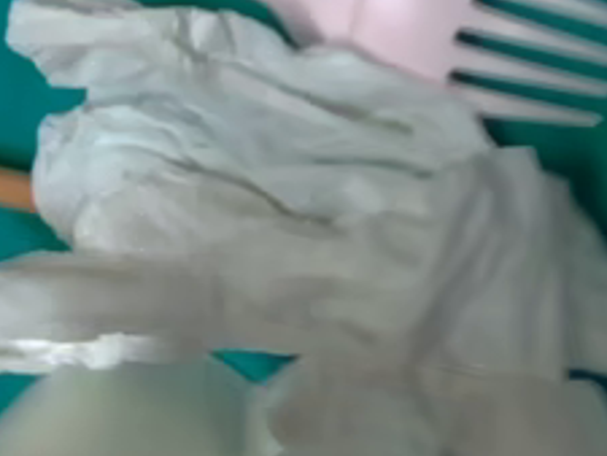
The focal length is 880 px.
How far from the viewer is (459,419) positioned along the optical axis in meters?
0.133

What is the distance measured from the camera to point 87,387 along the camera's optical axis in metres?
0.170

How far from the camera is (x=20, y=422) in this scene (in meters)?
0.165

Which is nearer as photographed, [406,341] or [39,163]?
[406,341]

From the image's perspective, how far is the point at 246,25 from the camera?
0.137m

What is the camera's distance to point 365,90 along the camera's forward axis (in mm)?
132

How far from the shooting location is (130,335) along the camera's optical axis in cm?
13.2

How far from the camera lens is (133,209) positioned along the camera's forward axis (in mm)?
141

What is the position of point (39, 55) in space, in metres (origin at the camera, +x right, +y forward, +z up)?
(-0.047, 0.153, 0.030)

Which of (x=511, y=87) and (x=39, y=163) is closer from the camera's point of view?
(x=511, y=87)

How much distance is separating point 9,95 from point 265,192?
0.238 feet

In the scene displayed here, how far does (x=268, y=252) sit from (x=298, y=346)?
15mm

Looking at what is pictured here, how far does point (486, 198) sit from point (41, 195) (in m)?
0.078

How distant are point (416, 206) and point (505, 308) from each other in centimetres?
2.0

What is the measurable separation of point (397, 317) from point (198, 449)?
5.3 cm

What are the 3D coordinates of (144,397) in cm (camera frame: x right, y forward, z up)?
(-3.0, 16.9, -3.2)

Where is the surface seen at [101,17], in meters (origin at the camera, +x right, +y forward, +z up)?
(-0.034, 0.145, 0.035)

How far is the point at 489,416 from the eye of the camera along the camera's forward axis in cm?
13.3

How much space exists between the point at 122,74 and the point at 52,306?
0.040 metres

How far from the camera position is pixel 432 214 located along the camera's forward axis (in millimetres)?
132
